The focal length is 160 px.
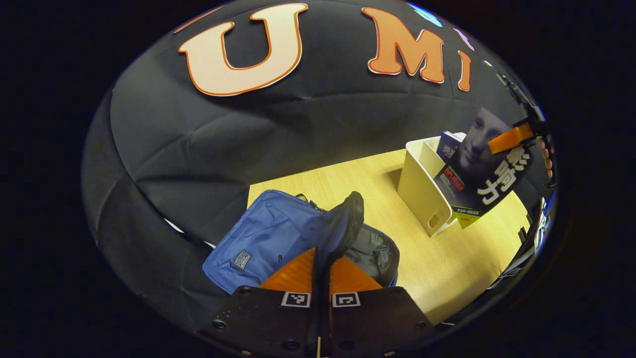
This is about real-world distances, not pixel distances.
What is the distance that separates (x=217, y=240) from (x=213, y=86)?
83.2cm

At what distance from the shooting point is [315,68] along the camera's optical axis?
0.30 m

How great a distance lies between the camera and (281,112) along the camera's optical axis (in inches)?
15.81

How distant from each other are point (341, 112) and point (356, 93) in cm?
8.4

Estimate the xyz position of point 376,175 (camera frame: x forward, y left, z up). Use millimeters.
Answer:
(591, -231, 34)

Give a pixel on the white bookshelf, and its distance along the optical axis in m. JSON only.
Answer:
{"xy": [422, 194], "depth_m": 0.368}

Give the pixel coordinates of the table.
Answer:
(447,263)

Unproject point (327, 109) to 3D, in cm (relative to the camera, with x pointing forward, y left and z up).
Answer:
(42.3, -2.9, 24.8)

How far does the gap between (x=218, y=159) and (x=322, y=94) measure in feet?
1.33

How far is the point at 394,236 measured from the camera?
1.293 ft

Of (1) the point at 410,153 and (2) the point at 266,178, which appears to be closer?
(1) the point at 410,153

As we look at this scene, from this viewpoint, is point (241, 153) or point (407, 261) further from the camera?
point (241, 153)

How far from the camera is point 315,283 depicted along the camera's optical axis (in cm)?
8.3

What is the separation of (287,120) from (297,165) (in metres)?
0.23

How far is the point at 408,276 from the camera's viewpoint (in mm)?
293

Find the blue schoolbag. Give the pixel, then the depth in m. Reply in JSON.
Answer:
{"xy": [278, 238], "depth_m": 0.319}

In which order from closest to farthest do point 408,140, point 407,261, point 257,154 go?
point 407,261 → point 257,154 → point 408,140

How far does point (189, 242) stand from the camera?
0.49 meters

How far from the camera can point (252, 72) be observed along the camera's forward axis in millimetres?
272

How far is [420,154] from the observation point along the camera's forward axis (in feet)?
1.42
